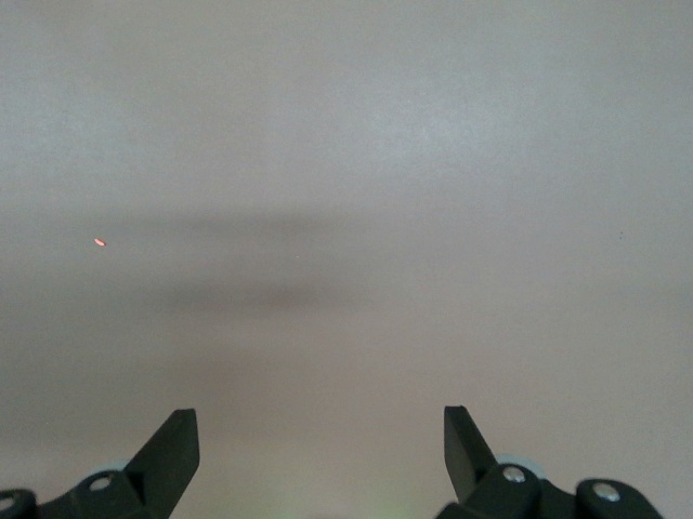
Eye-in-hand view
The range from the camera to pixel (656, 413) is 60.8 centimetres.
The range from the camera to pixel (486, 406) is 61.0 centimetres.
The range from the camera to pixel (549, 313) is 57.6 centimetres.
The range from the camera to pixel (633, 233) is 54.7 centimetres.
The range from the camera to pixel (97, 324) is 59.2 centimetres.
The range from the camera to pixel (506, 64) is 50.3 centimetres.
